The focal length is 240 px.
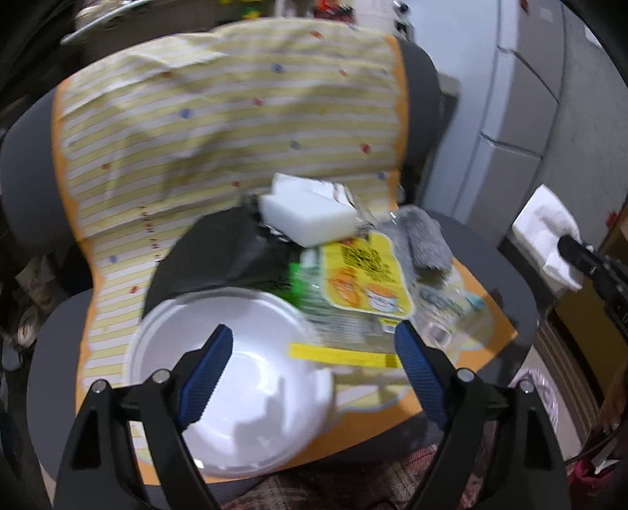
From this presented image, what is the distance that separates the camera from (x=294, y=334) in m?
0.186

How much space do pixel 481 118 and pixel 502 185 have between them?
0.258 m

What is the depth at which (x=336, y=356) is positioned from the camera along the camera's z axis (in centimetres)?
14.0

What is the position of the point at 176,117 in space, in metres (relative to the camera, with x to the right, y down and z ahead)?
(-0.182, -0.196, 0.238)

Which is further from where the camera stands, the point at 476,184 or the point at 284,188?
the point at 476,184

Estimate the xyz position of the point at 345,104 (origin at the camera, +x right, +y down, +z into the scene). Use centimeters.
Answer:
(5.0, -24.7, 31.1)

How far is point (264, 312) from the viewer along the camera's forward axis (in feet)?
0.642

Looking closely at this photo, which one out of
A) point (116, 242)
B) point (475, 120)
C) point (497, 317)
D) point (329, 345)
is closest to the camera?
point (329, 345)

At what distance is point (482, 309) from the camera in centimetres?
27.7

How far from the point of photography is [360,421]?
7.34 inches

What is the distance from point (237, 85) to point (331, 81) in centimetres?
13.9

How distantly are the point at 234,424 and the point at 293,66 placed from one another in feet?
1.403

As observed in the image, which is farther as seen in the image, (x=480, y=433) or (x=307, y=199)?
(x=307, y=199)

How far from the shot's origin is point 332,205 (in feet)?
0.852

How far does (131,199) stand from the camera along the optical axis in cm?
27.6

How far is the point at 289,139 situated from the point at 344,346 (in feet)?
0.942

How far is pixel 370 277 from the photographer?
0.220 meters
